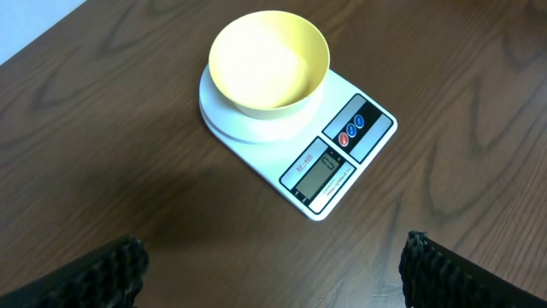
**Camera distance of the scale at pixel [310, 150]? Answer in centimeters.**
approx. 30.1 centimeters

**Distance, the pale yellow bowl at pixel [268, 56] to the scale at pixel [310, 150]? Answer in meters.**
approx. 0.117 meters

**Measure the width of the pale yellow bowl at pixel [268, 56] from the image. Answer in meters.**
approx. 0.116 meters

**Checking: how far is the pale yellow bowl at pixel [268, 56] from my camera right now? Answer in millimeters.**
approx. 314 millimeters

